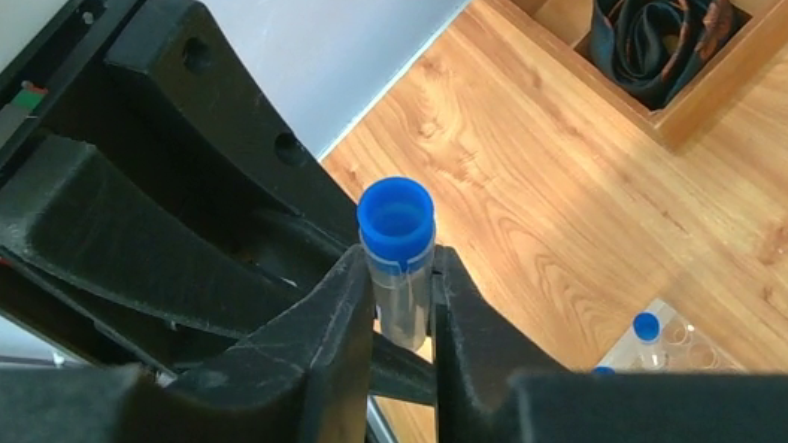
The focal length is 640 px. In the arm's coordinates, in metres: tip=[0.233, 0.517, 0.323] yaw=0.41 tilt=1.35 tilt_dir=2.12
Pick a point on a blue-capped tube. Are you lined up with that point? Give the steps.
Blue-capped tube: at (394, 209)
Where the gripper would land if it went straight down: (680, 395)
Gap right in the picture: about 0.021 m (measured in the arm's xy plane; from this camera angle, the point appears left of the landing spot)
Gap up in the picture: about -0.005 m (measured in the arm's xy plane; from this camera angle, the point appears above the landing spot)
Picture right, in the arm's axes = (cos(yaw), sin(yaw)) = (cos(0.41), sin(0.41)) = (0.917, 0.399)
Picture up, in the arm's axes = (-sin(yaw), cos(yaw)) = (-0.399, 0.917)
Move = gap right * picture right + gap up * picture up = 0.021 * (0.917, 0.399) + (-0.005) * (-0.399, 0.917) = (0.021, 0.004) m
Target = tip + move = (0.233, 0.517) + (0.021, 0.004) = (0.254, 0.521) m
Distance to move = sqrt(0.021^2 + 0.004^2) = 0.021 m
Lined up (within 0.02 m)? 0.021 >= 0.02, so no
